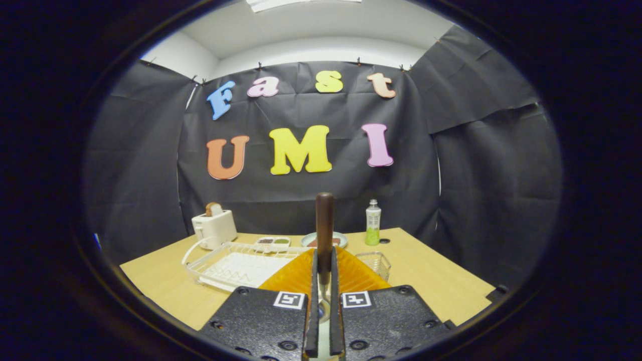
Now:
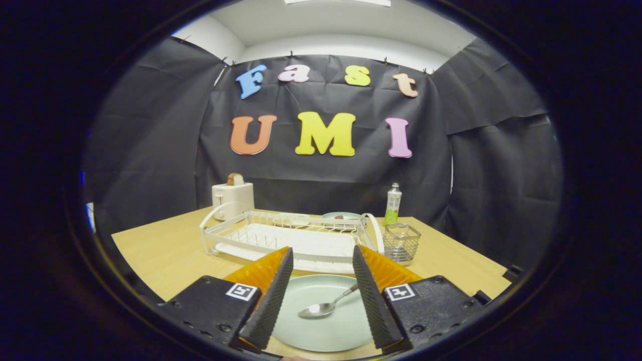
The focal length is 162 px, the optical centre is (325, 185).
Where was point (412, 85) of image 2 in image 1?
[388, 85]
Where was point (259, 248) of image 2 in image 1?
[233, 287]
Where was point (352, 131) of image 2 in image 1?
[327, 144]
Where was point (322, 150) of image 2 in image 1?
[297, 168]
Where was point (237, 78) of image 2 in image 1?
[208, 98]
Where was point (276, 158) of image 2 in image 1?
[253, 181]
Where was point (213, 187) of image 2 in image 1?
[193, 219]
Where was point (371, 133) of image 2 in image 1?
[347, 144]
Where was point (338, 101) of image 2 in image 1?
[310, 113]
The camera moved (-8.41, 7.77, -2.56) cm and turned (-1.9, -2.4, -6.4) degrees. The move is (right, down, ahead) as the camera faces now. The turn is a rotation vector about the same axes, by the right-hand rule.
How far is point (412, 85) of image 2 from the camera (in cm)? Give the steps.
Match in image 1: (388, 85)
Lens distortion: too large to triangulate
Estimated depth ≈ 88.0 cm
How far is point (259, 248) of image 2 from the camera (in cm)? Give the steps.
Match in image 1: (233, 287)
Lens distortion: too large to triangulate
Estimated depth ≈ 27.1 cm
